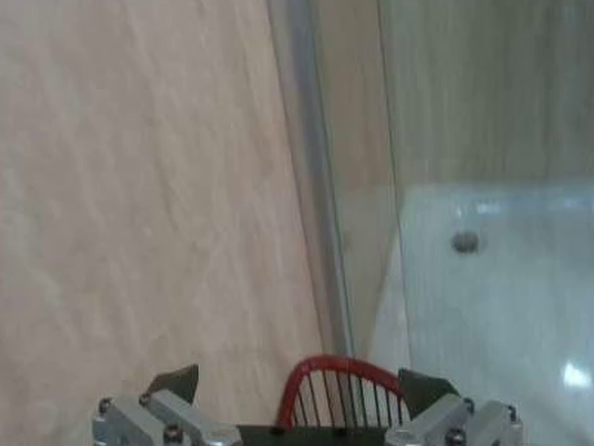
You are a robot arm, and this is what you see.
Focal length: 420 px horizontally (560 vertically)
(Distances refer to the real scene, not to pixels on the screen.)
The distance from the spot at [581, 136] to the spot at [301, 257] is 13 inches.
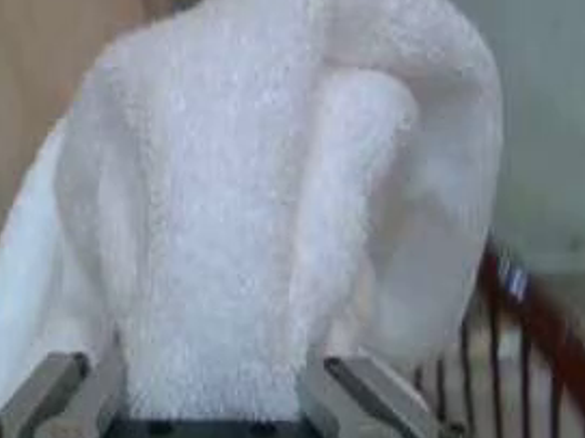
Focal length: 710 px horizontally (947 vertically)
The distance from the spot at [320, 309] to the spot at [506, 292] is 7 inches.
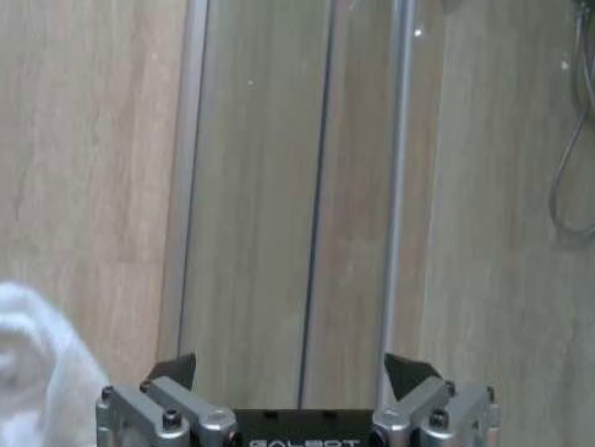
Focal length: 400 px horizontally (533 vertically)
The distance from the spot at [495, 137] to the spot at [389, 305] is 36 inches.
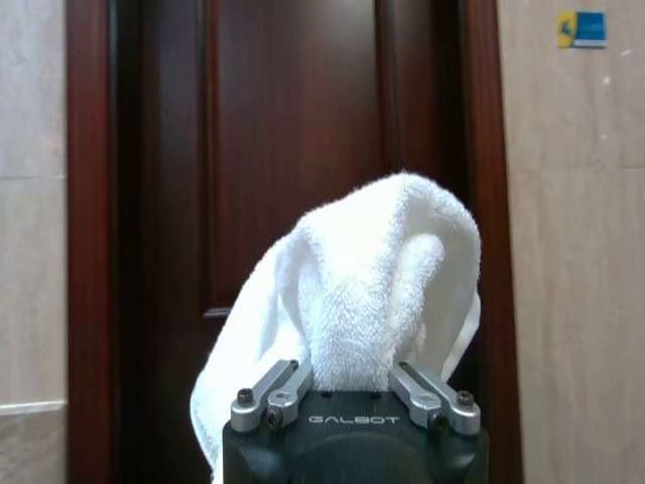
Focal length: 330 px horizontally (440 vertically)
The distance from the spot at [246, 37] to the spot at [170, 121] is 9 inches.
